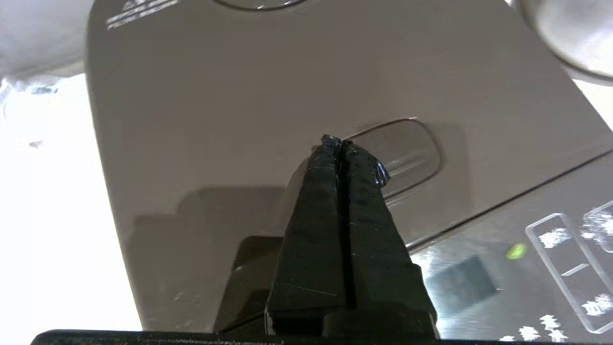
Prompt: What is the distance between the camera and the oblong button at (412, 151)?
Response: 0.154 m

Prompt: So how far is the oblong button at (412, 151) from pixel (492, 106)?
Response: 0.049 m

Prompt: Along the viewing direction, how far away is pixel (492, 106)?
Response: 0.158 m

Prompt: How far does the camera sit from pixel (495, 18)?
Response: 0.175 m

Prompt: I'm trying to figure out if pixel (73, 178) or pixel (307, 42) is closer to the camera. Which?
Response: pixel (307, 42)

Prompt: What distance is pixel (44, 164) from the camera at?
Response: 0.391 m

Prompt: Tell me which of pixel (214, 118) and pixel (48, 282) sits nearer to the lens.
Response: pixel (214, 118)

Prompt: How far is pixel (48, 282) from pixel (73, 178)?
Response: 0.121 m

